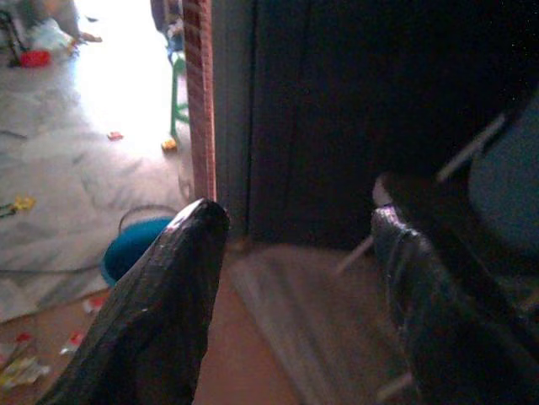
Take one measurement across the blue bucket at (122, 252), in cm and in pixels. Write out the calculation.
Real span ≈ 20.1 cm
Edge pixels: (102, 275), (154, 218)
Apparent span = √((154 − 102)² + (275 − 218)²) = 77 px
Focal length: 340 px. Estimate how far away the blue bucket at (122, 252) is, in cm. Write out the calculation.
Distance from the camera = focal length × real span ÷ apparent span = 340 × 20.1 ÷ 77 = 88.8 cm
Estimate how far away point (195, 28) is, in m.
0.843
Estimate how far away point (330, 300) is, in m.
1.020
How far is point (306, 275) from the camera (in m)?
1.095
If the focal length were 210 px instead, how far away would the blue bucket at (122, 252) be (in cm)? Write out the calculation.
Distance from the camera = focal length × real span ÷ apparent span = 210 × 20.1 ÷ 77 = 54.8 cm
